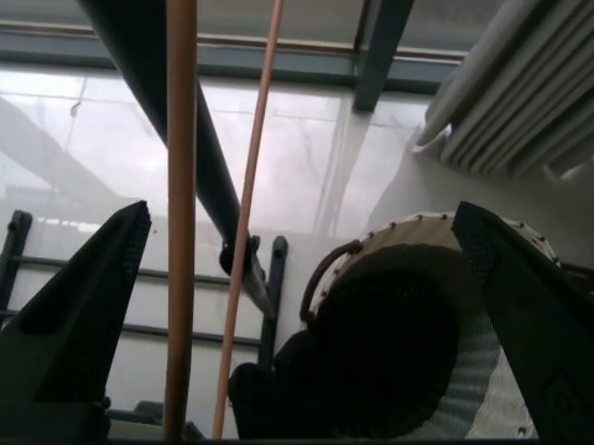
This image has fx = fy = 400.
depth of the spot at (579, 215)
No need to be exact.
113 cm
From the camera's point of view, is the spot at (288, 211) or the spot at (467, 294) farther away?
the spot at (288, 211)
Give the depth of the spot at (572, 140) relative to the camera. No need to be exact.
97 cm
